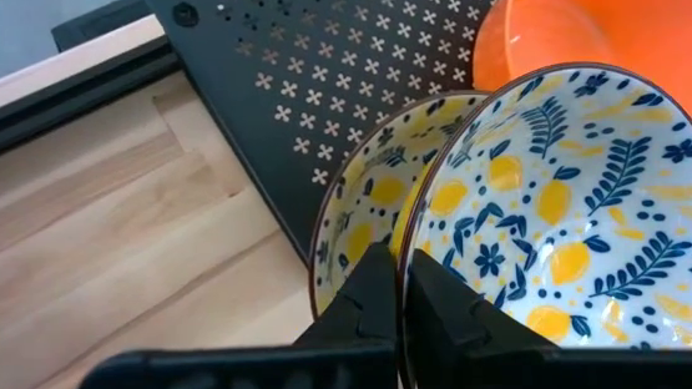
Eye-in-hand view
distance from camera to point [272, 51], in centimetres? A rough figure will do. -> 18 cm
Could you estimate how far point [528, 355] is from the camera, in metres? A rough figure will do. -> 0.04 m
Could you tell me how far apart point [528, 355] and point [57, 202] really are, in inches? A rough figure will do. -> 12 in
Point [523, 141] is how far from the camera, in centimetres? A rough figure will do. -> 13 cm
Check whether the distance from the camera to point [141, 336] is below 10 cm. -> no
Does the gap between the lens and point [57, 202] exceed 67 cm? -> no
